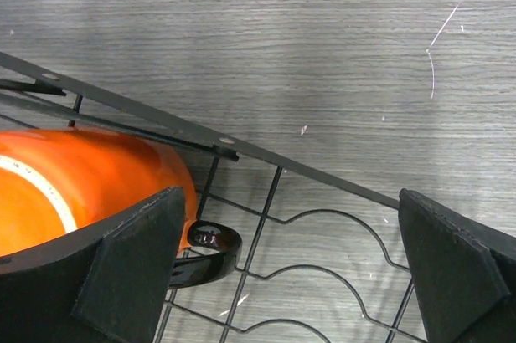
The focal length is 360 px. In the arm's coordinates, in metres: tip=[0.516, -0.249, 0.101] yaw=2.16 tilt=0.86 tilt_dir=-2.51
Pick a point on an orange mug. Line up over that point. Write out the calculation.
Orange mug: pixel (36, 182)
Going straight down, the gripper lands at: (298, 182)
Gap right in the image ≈ -0.082 m
Gap up in the image ≈ 0.009 m
Image right, in the arm's axes = (cos(yaw), sin(yaw)) = (cos(2.16), sin(2.16)) = (-0.556, 0.831)
Image up, in the arm's axes = (-sin(yaw), cos(yaw)) = (-0.831, -0.556)
Move = gap right · image right + gap up · image up = -0.082 · (-0.556, 0.831) + 0.009 · (-0.831, -0.556) = (0.038, -0.073) m
New position = tip + move = (0.516, -0.249) + (0.038, -0.073) = (0.554, -0.322) m
Length of the move = √(0.038² + (-0.073)²) = 0.082 m
Lined up already (within 0.02 m)? 0.082 ≥ 0.02, so no
